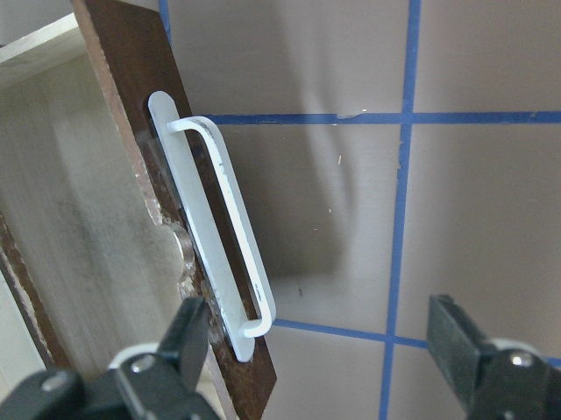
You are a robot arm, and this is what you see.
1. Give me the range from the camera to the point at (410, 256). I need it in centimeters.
41 cm
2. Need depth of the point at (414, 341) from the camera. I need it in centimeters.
44 cm
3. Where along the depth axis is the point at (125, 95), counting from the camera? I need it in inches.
10 in
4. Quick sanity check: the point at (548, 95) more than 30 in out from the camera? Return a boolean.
False
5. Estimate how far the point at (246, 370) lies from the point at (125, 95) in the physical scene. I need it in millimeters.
214 mm
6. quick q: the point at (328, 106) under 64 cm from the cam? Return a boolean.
True
